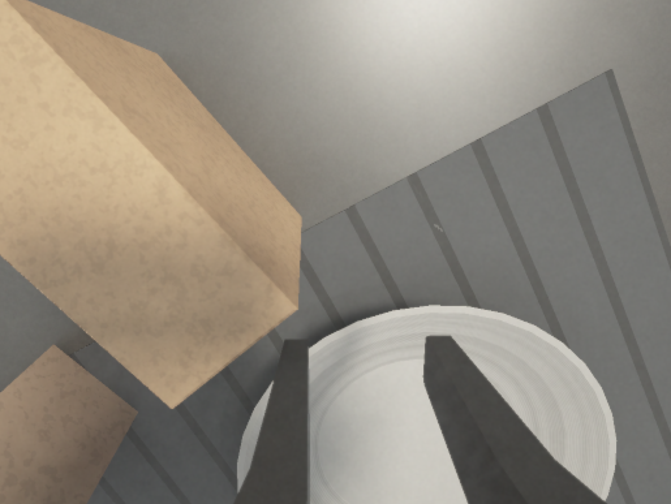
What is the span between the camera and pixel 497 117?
0.572 ft

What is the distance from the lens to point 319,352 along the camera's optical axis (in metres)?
0.173

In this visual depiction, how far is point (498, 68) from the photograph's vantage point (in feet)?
0.553

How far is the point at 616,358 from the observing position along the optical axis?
0.211 m

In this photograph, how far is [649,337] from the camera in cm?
20.8

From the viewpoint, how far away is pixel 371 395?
0.204 metres

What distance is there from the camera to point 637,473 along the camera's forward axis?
0.232 m

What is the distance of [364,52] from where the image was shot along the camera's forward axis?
0.163m

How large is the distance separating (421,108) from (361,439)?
0.151 meters

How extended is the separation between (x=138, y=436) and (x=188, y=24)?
0.184 metres

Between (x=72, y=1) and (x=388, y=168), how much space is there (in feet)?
0.435

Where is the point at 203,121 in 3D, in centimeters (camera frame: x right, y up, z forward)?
(-4.5, 4.4, 14.5)

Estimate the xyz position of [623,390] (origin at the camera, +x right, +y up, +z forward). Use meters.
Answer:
(0.136, -0.065, 0.216)

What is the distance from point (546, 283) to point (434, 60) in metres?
0.107
